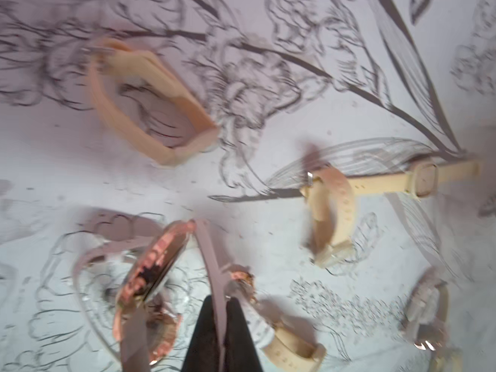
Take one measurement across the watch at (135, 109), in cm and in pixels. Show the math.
Actual size ≈ 4.3 cm
Opposite edges: (114, 130), (174, 74)
Size in the image = √((174 - 114)² + (130 - 74)²) = 82 px
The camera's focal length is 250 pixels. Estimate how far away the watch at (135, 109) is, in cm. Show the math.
Distance = focal length × actual size / size in the image = 250 × 4.3 / 82 = 13.1 cm
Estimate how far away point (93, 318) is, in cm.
15.5
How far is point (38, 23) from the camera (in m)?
0.123
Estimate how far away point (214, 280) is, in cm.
9.0
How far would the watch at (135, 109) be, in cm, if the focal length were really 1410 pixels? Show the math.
Distance = focal length × actual size / size in the image = 1410 × 4.3 / 82 = 73.9 cm
